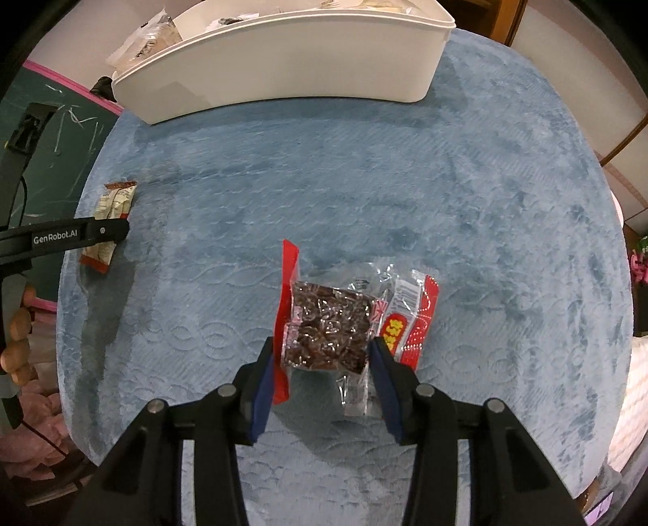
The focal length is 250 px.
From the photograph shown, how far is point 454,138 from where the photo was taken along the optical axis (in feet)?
0.486

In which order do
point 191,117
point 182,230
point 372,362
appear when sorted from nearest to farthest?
point 372,362
point 182,230
point 191,117

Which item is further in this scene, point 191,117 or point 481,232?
point 191,117

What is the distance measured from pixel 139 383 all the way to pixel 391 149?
25.2 cm

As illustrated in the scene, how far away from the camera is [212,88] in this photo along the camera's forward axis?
150 mm

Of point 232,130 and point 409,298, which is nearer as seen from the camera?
point 409,298

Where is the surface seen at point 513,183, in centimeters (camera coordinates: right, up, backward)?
(14.4, 7.2, -13.7)

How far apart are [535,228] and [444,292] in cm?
9.6

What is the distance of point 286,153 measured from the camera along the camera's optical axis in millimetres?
157

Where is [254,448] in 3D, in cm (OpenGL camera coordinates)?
(-4.4, -10.5, -12.3)

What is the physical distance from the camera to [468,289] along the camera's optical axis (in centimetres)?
12.8

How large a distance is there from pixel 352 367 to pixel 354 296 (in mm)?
33

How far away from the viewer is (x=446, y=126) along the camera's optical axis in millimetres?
151

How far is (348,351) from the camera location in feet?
0.361

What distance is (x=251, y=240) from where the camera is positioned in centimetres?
14.7

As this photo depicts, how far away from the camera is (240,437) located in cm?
6.3

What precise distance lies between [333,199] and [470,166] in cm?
10.4

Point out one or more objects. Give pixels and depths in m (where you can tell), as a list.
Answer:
- blue textured cloth [404, 183]: 0.144 m
- white bin [283, 61]
